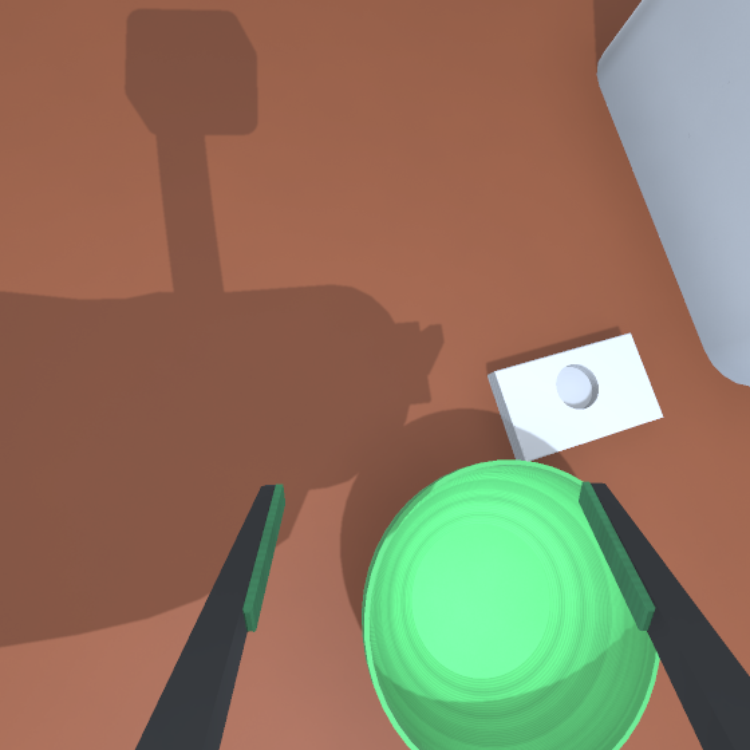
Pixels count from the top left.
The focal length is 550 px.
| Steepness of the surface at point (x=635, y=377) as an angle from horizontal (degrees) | 0 |
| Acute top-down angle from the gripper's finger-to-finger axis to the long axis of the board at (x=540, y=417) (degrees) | 17 |
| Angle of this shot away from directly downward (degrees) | 16 |
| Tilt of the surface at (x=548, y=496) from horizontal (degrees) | 58 |
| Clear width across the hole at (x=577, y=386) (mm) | 19 |
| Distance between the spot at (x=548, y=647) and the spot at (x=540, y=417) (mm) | 86 |
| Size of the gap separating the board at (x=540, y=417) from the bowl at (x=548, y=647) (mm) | 12 |
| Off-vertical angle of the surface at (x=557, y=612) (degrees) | 58 |
